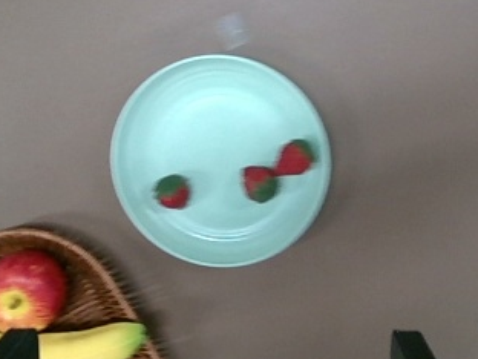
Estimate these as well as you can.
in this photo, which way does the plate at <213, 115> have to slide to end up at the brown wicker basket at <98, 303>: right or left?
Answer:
left
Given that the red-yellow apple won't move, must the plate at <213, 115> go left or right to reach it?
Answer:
left
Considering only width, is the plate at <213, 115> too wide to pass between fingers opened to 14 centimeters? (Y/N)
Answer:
Y
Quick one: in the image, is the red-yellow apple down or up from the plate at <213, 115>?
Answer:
down
